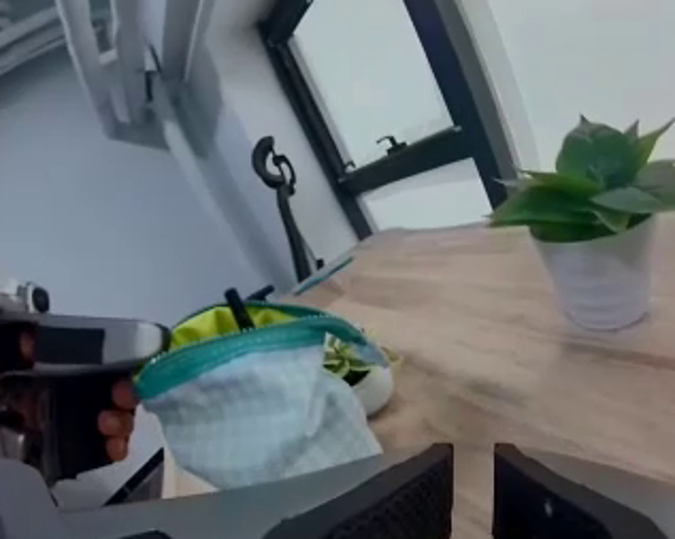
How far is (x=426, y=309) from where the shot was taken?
1.352 ft

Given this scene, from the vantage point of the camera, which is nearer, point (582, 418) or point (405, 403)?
point (582, 418)

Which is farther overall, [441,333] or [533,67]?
[533,67]

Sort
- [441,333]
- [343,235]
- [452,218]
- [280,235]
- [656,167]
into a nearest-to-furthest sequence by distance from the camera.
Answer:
[656,167], [441,333], [452,218], [343,235], [280,235]

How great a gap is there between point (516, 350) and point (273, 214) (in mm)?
1640

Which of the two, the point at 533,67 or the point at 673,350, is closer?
the point at 673,350

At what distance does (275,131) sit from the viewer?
1485mm

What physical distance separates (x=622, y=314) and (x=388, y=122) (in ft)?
3.857

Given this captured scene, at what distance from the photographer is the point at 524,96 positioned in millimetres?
698

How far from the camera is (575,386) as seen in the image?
175mm

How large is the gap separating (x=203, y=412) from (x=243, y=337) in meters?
0.044

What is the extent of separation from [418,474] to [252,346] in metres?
0.122

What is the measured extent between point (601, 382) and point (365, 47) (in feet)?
4.127

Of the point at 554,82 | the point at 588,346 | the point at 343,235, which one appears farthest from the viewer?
the point at 343,235

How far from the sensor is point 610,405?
144 millimetres

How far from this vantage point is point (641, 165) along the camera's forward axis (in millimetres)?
144

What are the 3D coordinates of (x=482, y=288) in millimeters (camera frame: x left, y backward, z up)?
(-179, -377, -23)

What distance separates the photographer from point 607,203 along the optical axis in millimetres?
133

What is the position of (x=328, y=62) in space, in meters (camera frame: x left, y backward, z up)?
(0.087, -1.277, 0.844)

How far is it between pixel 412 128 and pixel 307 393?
1.114 m

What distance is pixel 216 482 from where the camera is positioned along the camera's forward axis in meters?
0.170

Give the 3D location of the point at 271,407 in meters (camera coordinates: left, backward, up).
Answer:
(0.039, -0.176, -0.073)

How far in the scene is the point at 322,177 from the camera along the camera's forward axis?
1583 millimetres
